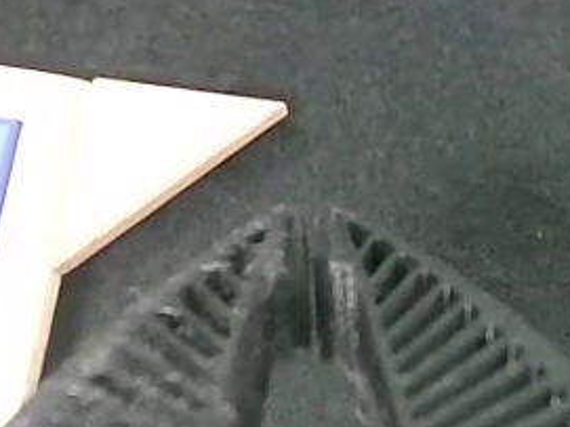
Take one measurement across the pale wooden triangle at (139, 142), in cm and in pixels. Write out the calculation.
Actual size ≈ 2.5 cm
Endpoints: (95, 80), (175, 193)
Size in the image = √((175 - 95)² + (193 - 80)²) = 138 px
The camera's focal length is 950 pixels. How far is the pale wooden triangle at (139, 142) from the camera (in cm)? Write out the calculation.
Depth = focal length × actual size / size in the image = 950 × 2.5 / 138 = 17.2 cm
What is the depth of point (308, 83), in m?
0.18
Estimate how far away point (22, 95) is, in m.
0.17
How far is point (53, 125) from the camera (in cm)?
17.0
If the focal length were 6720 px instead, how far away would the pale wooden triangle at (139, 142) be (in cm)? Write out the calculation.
Depth = focal length × actual size / size in the image = 6720 × 2.5 / 138 = 121.7 cm
